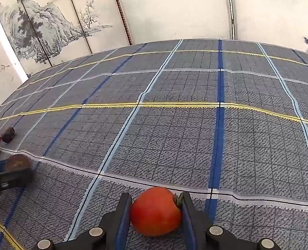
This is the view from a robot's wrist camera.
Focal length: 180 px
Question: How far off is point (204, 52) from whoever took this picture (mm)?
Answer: 344 millimeters

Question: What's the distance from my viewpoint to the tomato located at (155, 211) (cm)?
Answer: 9.1 centimeters

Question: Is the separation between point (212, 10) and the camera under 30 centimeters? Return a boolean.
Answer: false

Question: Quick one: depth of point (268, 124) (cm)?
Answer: 15.9 centimeters

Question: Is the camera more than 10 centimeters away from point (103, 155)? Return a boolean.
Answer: true

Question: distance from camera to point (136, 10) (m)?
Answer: 0.704 meters

